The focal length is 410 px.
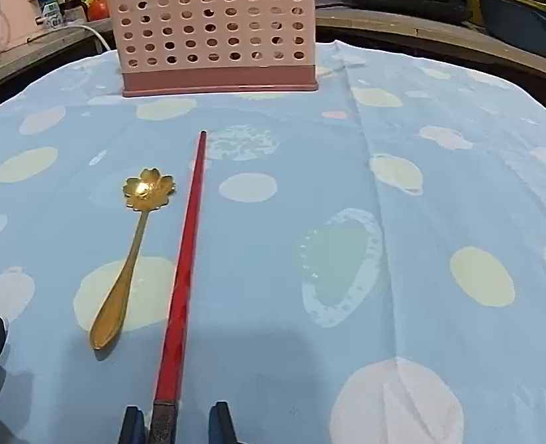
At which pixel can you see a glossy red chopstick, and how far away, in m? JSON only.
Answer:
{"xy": [184, 271], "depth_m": 0.166}

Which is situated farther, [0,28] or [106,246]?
[0,28]

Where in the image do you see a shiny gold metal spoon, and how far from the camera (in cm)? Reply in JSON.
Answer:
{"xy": [133, 257], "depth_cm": 17.6}

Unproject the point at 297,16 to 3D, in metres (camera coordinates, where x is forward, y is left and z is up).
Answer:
(0.336, -0.031, 0.185)

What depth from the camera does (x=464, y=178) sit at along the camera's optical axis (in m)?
0.240

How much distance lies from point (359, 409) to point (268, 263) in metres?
0.074

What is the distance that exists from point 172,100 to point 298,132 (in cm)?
12.3

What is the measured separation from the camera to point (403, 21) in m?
0.700

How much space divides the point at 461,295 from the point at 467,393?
4.7 cm

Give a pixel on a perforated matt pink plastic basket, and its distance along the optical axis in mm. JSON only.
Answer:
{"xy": [216, 20], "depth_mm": 331}

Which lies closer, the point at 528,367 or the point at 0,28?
the point at 528,367

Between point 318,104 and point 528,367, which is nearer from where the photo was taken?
point 528,367

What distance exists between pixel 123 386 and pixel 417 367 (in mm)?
103

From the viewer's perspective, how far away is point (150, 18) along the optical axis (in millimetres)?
329

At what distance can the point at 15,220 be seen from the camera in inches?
8.13

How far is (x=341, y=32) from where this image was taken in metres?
0.690

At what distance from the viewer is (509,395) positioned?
0.122 meters

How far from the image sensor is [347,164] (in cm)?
24.4

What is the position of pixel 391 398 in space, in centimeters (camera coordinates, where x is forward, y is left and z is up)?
(12.2, -4.1, -5.5)

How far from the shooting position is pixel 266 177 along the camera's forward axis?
0.229 metres
